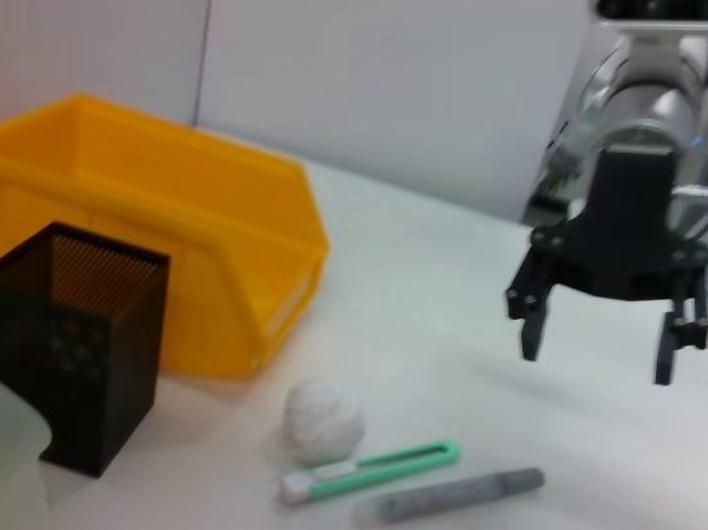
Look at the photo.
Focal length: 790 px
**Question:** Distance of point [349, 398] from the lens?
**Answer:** 47.8 cm

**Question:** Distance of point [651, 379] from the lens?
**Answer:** 65.3 cm

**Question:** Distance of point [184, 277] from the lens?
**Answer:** 48.7 cm

